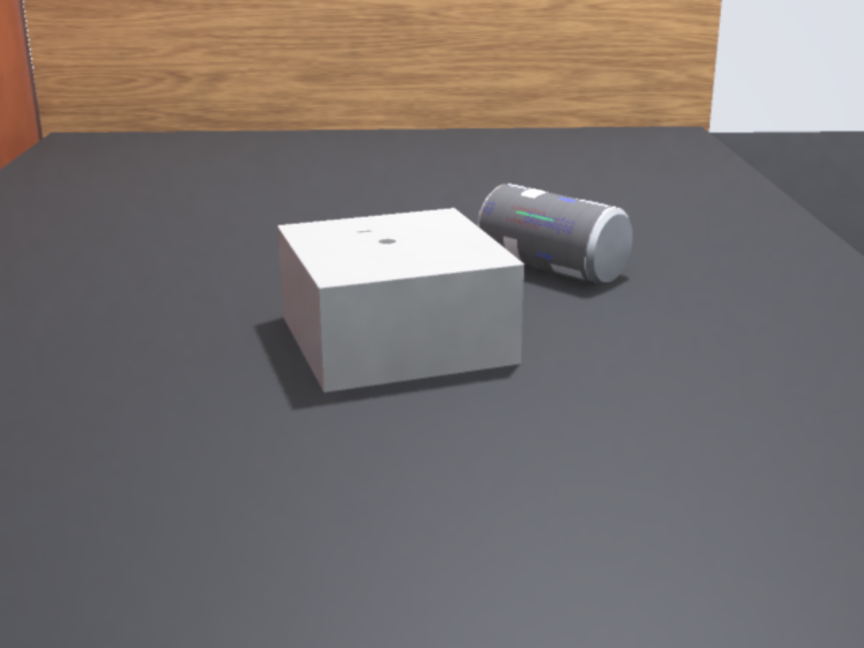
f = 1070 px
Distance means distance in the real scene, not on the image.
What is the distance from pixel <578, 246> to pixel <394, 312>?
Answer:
Approximately 222 mm.
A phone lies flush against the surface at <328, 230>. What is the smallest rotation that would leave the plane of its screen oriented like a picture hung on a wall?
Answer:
Approximately 90°.
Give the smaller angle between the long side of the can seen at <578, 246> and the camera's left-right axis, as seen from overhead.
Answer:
Approximately 42°.
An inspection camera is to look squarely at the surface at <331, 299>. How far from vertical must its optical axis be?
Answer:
Approximately 90°.
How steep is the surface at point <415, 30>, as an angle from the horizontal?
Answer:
Approximately 90°.
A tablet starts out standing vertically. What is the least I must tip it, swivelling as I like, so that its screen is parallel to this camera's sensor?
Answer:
Approximately 22°.
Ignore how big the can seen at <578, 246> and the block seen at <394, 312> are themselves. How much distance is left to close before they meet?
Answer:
Approximately 72 mm.
